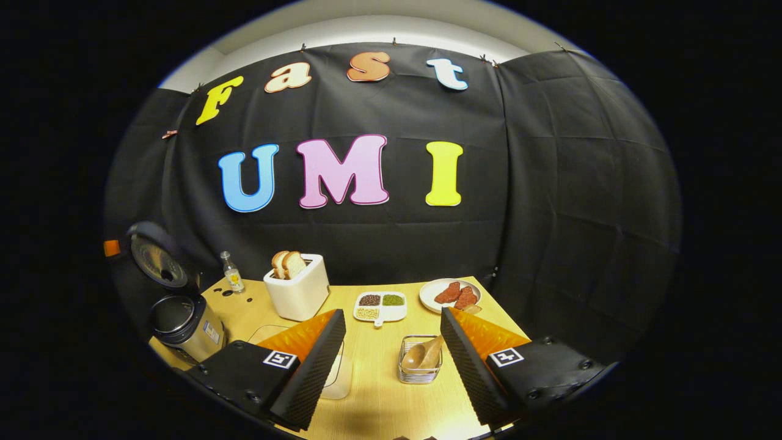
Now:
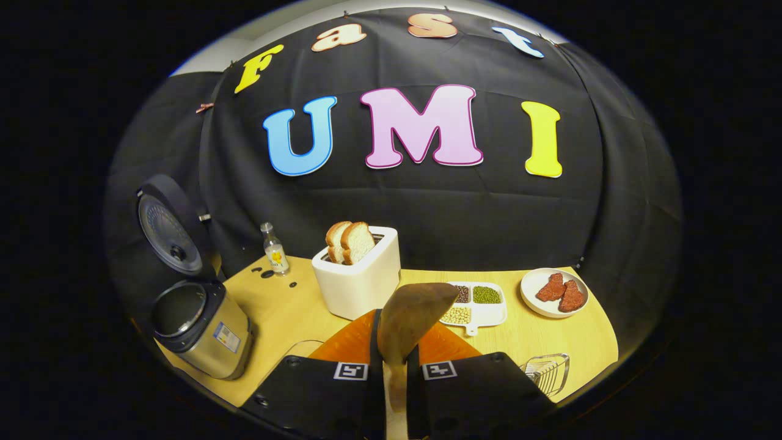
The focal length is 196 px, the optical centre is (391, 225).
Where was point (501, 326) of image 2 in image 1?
[403, 321]
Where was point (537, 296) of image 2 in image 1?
[435, 299]
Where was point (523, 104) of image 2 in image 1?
[428, 145]
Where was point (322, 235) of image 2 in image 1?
[268, 261]
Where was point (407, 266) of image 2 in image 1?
[334, 282]
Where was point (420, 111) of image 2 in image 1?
[341, 160]
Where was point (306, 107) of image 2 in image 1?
[254, 152]
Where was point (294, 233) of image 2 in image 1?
[246, 259]
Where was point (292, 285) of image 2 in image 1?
[248, 300]
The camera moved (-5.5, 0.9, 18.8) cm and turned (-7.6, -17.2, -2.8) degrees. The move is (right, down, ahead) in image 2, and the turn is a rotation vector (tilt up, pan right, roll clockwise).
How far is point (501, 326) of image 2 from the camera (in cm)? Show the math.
In image 1: (403, 321)
Lens distortion: too large to triangulate
Estimated depth ≈ 29.9 cm
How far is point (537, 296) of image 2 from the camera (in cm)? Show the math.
In image 1: (435, 299)
Lens distortion: too large to triangulate
Estimated depth ≈ 34.0 cm
